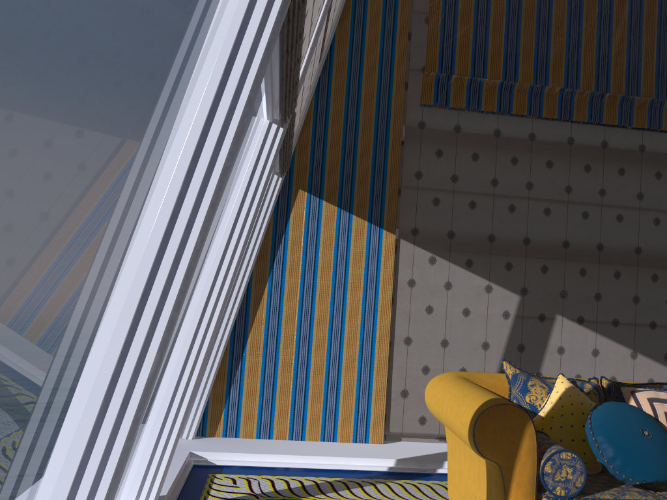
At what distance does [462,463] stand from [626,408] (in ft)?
2.97

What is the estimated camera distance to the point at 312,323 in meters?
4.62

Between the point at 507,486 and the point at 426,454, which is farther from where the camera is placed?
the point at 426,454

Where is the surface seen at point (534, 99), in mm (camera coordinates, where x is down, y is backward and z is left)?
(-1326, -4902, -1599)

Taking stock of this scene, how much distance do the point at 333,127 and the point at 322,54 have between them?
22.9 inches

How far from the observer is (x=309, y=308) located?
4620 millimetres

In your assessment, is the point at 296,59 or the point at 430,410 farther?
the point at 430,410

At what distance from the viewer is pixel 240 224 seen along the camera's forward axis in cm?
308

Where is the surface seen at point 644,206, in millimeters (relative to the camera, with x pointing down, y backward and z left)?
(-437, -5041, -2605)

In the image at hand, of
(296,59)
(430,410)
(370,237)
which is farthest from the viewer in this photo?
(370,237)

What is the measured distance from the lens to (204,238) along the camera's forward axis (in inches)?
63.8

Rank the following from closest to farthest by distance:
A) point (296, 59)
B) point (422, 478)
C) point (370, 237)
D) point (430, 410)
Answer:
1. point (296, 59)
2. point (430, 410)
3. point (422, 478)
4. point (370, 237)

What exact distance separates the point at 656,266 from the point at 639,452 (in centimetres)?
278

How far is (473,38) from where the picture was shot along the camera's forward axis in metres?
4.78

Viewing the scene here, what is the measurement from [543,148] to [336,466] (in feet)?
10.2

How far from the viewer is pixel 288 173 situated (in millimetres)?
4663

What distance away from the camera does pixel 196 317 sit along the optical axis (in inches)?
119

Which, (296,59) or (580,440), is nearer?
(296,59)

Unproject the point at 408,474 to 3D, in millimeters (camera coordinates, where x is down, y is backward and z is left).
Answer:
(1588, -4203, -453)

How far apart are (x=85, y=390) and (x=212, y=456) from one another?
178 centimetres

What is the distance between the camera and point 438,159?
15.9 ft

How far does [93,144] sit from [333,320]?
19.8 m

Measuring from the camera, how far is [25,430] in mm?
19310
